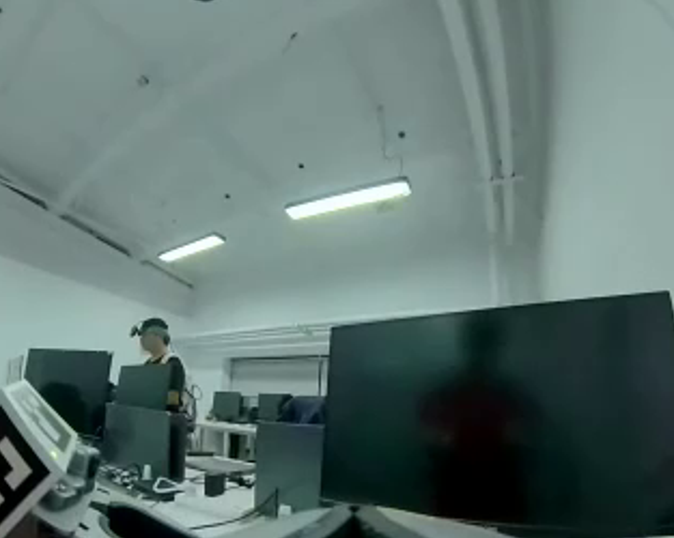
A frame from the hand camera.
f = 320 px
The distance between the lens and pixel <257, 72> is 2.57 meters.
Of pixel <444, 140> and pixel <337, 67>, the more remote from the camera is pixel <444, 140>.
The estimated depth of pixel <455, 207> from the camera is 3.81 meters.
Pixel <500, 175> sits 2.56 meters from the camera.
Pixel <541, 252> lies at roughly 3.03 meters from the camera.
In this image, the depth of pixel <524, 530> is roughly 0.34 meters.
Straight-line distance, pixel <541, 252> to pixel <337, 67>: 2.55 meters.
